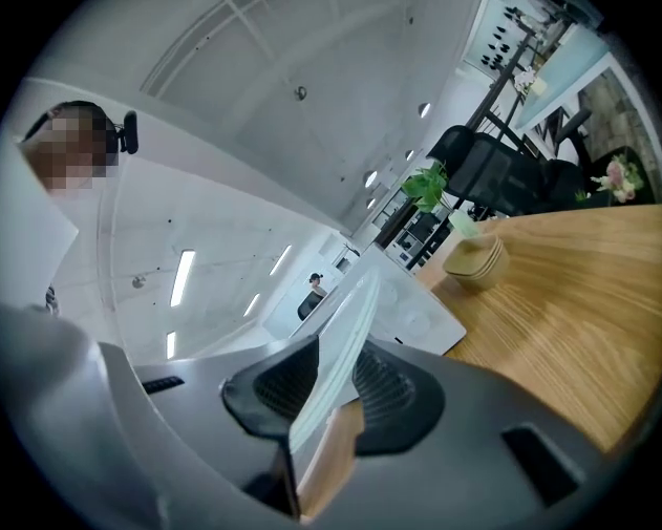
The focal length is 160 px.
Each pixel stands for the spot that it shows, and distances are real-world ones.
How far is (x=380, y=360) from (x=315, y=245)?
5.267 m

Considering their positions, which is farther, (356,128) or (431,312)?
(356,128)

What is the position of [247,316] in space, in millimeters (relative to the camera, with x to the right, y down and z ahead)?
(-2977, 1831, 5168)

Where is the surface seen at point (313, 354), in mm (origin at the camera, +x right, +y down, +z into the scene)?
(-12, 61, 101)

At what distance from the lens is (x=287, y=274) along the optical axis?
5429 mm

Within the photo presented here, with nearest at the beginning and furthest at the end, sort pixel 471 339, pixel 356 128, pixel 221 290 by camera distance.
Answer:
1. pixel 471 339
2. pixel 356 128
3. pixel 221 290

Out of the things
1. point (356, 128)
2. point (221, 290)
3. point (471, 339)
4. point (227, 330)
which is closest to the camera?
point (471, 339)

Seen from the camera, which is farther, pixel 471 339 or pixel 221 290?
pixel 221 290

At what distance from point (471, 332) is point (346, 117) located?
11.788 ft

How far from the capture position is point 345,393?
0.336 m

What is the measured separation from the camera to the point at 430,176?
14.57 inches

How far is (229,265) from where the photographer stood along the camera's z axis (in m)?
3.274

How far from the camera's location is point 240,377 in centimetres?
5.4

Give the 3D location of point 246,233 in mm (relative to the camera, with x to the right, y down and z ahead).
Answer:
(-1815, -664, 3138)

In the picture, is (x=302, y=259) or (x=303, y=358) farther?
(x=302, y=259)

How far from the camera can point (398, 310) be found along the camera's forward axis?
25.1 cm

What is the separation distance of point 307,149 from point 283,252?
10.038 ft

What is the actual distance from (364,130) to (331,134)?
1.054 meters

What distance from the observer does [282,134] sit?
183.1 cm

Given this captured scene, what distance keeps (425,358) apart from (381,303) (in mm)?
194

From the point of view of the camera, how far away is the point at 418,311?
0.244m

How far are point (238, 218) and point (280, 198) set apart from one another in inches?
62.80

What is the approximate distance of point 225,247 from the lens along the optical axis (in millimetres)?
2901
